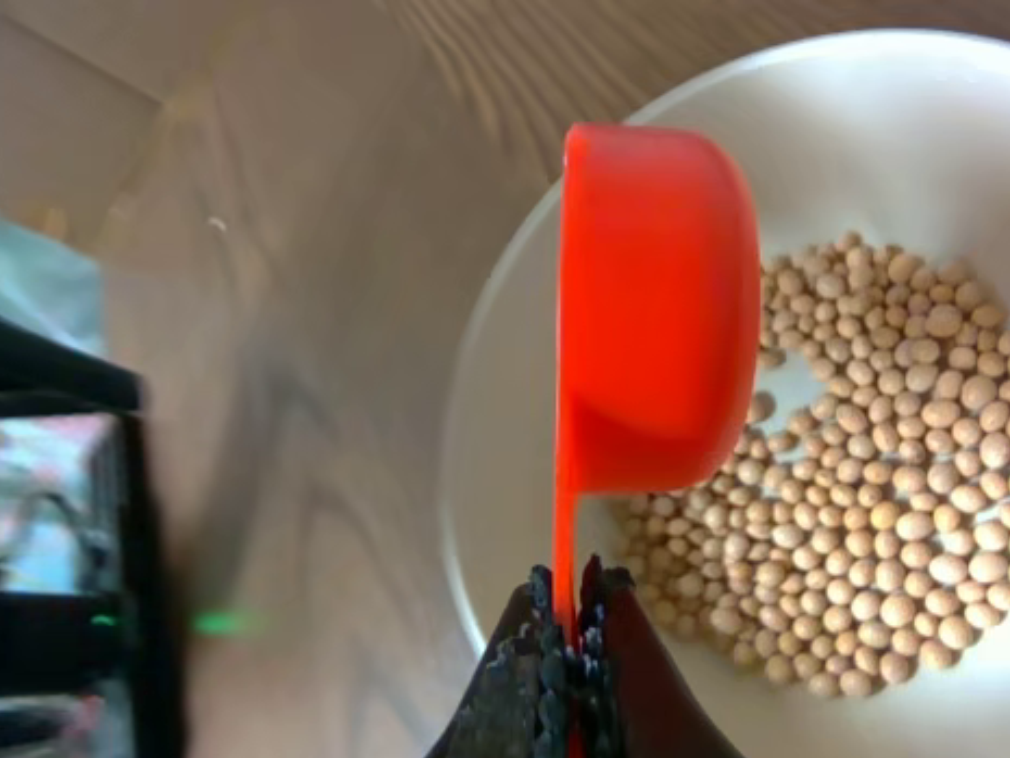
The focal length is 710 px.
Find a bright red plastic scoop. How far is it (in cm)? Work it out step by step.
Pixel: (659, 235)
Opposite edges: (558, 382), (750, 387)
Size in the image = sqrt((750 - 558)**2 + (387 - 382)**2) = 192 px
Real size ~ 2.8 cm
Distance from the camera = focal length * real size / size in the image = 710 * 2.8 / 192 = 10.4 cm
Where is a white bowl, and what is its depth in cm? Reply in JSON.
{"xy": [935, 140], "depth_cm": 17.5}
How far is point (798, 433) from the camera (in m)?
0.19
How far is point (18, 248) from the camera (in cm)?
82.1
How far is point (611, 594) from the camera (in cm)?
8.1
